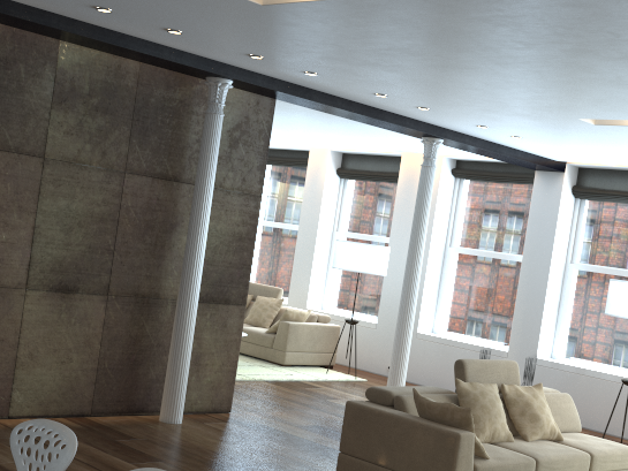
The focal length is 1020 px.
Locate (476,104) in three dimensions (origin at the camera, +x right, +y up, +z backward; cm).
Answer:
(135, 109, -859)

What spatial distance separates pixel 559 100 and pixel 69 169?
377cm

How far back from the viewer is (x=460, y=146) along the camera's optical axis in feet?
36.2

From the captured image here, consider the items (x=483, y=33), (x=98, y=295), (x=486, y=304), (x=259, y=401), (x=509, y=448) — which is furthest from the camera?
(x=486, y=304)

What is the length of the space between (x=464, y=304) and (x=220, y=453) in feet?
20.9

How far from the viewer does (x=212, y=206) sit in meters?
8.91

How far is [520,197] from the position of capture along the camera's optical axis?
13.0 metres

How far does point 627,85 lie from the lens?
6.89m

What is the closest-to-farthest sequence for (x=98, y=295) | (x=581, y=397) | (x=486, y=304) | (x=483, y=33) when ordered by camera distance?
(x=483, y=33) < (x=98, y=295) < (x=581, y=397) < (x=486, y=304)

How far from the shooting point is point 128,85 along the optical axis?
8.15 m

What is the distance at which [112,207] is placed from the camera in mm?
8150

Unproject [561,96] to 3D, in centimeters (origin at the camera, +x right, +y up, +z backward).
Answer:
(182, 102, -763)

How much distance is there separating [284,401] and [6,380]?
3513 millimetres

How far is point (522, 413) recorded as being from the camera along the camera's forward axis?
798 cm

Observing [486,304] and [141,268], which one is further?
[486,304]

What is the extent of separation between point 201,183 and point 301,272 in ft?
21.8

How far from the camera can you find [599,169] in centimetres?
1221

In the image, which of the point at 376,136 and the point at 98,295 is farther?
the point at 376,136

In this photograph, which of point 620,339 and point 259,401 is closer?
point 259,401

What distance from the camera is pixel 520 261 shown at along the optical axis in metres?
12.9

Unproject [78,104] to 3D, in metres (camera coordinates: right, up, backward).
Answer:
(-1.81, 1.01, -7.83)

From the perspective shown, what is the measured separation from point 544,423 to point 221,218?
10.6ft

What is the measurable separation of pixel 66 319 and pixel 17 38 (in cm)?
217
